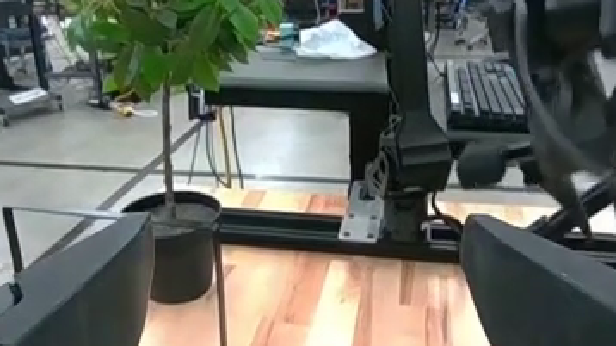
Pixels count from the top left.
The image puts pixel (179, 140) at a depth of 3517 millimetres.
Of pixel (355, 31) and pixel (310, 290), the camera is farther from pixel (355, 31).
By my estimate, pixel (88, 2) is 499 millimetres from the camera.
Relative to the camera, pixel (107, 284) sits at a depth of 80 millimetres.
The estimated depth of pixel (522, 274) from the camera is 90 millimetres.
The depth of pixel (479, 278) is 103 millimetres.
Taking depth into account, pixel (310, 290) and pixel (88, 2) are 402 millimetres apart.
